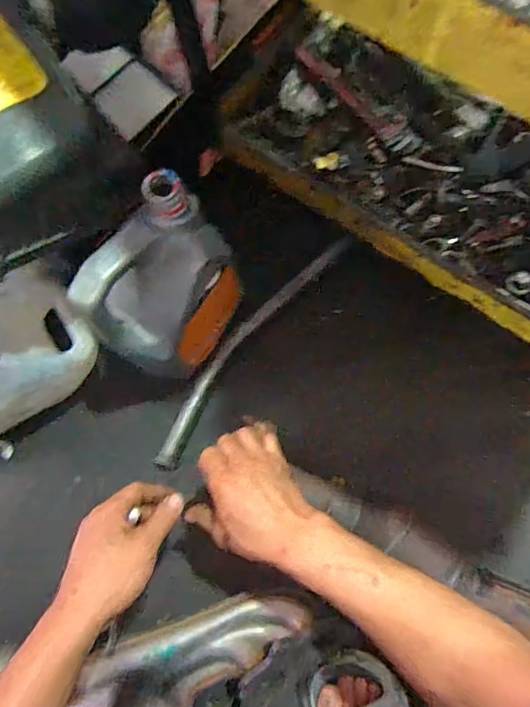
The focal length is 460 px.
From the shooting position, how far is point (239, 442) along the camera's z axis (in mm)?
477

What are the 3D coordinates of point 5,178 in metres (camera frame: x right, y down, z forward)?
(-0.227, -0.153, 0.434)

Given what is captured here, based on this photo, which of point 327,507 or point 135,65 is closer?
point 327,507

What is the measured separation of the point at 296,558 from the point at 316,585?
2.9 cm

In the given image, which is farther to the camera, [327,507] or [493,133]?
[493,133]

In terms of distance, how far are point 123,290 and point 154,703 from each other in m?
0.503

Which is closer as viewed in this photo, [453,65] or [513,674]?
[513,674]

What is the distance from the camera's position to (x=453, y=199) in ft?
2.183

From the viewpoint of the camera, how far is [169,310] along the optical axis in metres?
0.565

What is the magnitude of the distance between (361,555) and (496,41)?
420 mm

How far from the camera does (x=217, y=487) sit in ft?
1.460

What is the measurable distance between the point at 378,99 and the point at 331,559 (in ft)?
2.227

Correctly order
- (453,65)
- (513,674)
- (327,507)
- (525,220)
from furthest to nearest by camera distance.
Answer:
1. (525,220)
2. (327,507)
3. (453,65)
4. (513,674)

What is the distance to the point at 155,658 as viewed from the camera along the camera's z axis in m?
0.560

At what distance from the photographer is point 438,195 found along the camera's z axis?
2.192 ft

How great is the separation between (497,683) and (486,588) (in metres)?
0.252

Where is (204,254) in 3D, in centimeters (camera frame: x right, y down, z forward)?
(-6.8, -11.3, 54.6)

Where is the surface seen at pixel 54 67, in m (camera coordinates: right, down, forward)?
(-0.186, -0.255, 0.439)

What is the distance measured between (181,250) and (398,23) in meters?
0.297

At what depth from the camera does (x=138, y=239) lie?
49.7 cm

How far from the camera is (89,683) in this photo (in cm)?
55.6

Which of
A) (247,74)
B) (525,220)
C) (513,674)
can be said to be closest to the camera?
(513,674)

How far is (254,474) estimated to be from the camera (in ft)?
1.459
